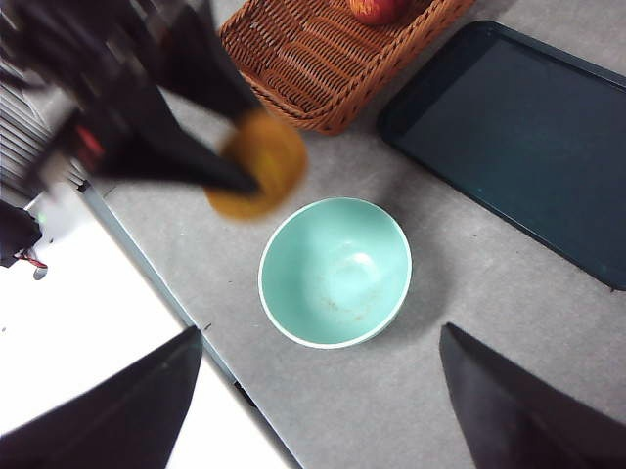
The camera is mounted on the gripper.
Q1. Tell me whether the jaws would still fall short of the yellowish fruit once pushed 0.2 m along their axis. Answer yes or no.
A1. no

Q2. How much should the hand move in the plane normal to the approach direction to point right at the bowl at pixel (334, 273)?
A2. right by 0.011 m; down by 0.100 m

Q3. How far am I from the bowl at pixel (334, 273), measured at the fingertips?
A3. ~0.262 m

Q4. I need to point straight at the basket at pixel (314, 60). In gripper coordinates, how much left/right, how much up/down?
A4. left by 0.007 m; up by 0.074 m

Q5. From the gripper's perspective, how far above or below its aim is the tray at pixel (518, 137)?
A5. up by 0.011 m

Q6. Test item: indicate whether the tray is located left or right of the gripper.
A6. right

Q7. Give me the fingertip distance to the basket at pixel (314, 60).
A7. ~0.423 m

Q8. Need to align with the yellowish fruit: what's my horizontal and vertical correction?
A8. left by 0.032 m; up by 0.024 m

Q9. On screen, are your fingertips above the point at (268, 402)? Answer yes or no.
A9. yes

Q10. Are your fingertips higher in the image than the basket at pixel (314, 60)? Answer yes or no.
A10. no

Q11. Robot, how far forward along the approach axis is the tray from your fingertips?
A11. ~0.285 m

